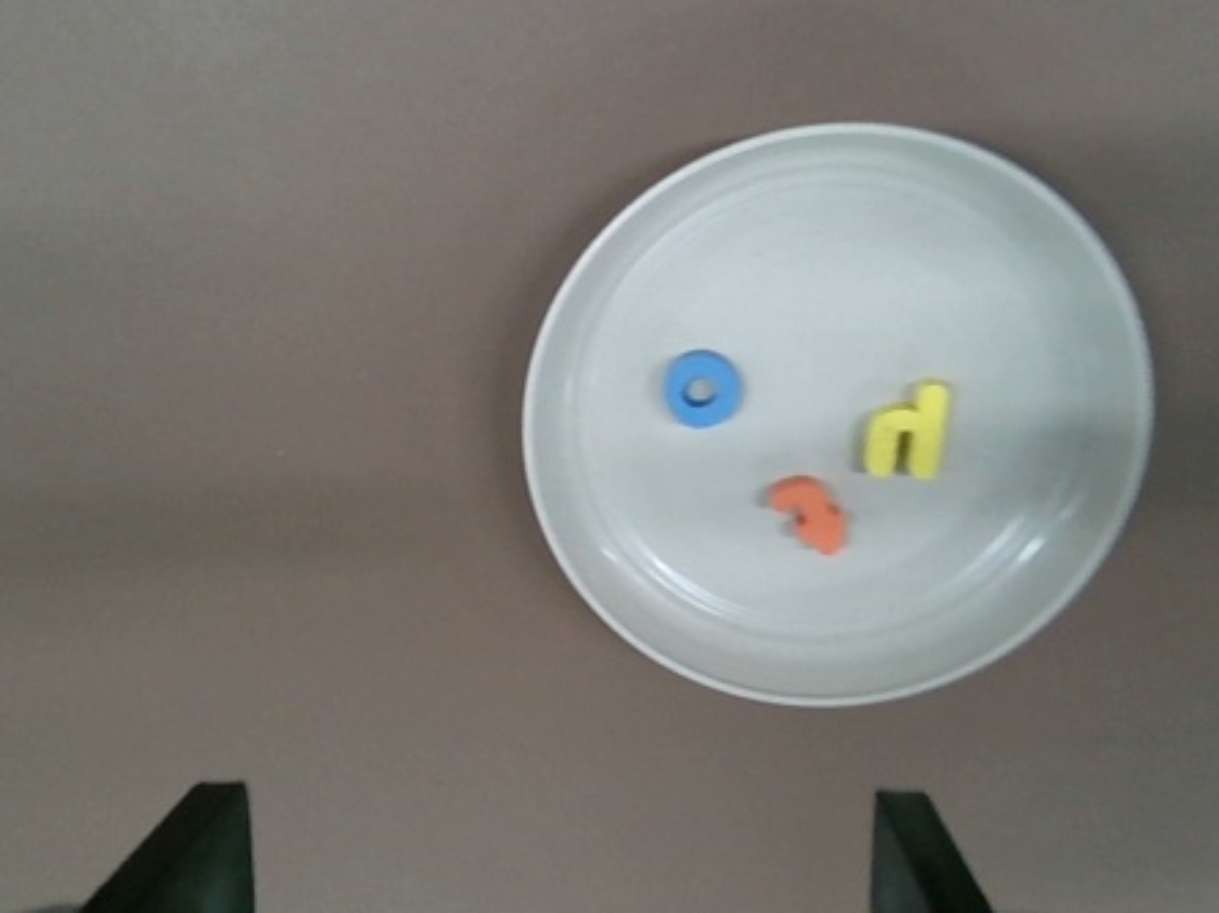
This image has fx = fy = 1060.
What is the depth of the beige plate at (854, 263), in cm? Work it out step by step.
True size ~ 19.8 cm
Edges: (523, 415), (1154, 415)
Size in pixels = 1154 - 523 = 631 px
Depth = focal length * true size / size in pixels = 1060 * 19.8 / 631 = 33.3 cm
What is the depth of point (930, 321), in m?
0.34
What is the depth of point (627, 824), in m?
0.42
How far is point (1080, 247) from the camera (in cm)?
31.2
